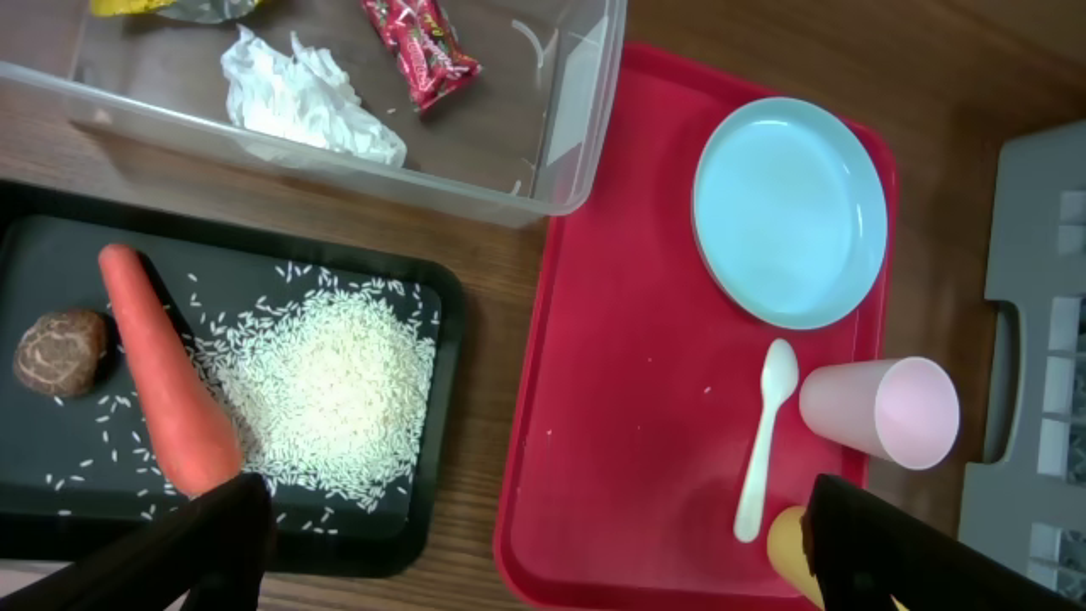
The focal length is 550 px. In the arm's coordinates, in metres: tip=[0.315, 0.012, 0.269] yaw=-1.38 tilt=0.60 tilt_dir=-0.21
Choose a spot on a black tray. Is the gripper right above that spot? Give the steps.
Black tray: at (50, 255)
Going straight down, the gripper lands at: (431, 395)
Error right in the picture ~ -0.217 m
Error up in the picture ~ 0.080 m
Picture right, in the arm's axes = (cos(yaw), sin(yaw)) = (cos(-1.38), sin(-1.38)) = (0.190, -0.982)
Picture up, in the arm's axes = (-sin(yaw), cos(yaw)) = (0.982, 0.190)
Move = error right * picture right + error up * picture up = -0.217 * (0.190, -0.982) + 0.080 * (0.982, 0.190) = (0.037, 0.228) m
Goal = tip + move = (0.315, 0.012) + (0.037, 0.228) = (0.352, 0.240) m
Length of the move = sqrt(0.037**2 + 0.228**2) = 0.231 m
Lined up (within 0.02 m)? 0.231 >= 0.02, so no
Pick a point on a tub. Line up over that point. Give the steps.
Tub: at (560, 102)
Going straight down, the gripper lands at: (431, 395)
Error right in the picture ~ 0.079 m
Error up in the picture ~ 0.201 m
Picture right, in the arm's axes = (cos(yaw), sin(yaw)) = (cos(-1.38), sin(-1.38)) = (0.190, -0.982)
Picture up, in the arm's axes = (-sin(yaw), cos(yaw)) = (0.982, 0.190)
Move = error right * picture right + error up * picture up = 0.079 * (0.190, -0.982) + 0.201 * (0.982, 0.190) = (0.212, -0.039) m
Goal = tip + move = (0.315, 0.012) + (0.212, -0.039) = (0.527, -0.027) m
Length of the move = sqrt(0.212**2 + (-0.039)**2) = 0.216 m
Lined up before moving (within 0.02 m)? 0.216 >= 0.02, so no
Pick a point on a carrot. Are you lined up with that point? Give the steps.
Carrot: at (162, 391)
Going straight down, the gripper lands at: (431, 395)
Error right in the picture ~ -0.145 m
Error up in the picture ~ 0.005 m
Picture right, in the arm's axes = (cos(yaw), sin(yaw)) = (cos(-1.38), sin(-1.38)) = (0.190, -0.982)
Picture up, in the arm's axes = (-sin(yaw), cos(yaw)) = (0.982, 0.190)
Move = error right * picture right + error up * picture up = -0.145 * (0.190, -0.982) + 0.005 * (0.982, 0.190) = (-0.023, 0.143) m
Goal = tip + move = (0.315, 0.012) + (-0.023, 0.143) = (0.292, 0.155) m
Length of the move = sqrt((-0.023)**2 + 0.143**2) = 0.145 m
Lined up (within 0.02 m)? 0.145 >= 0.02, so no
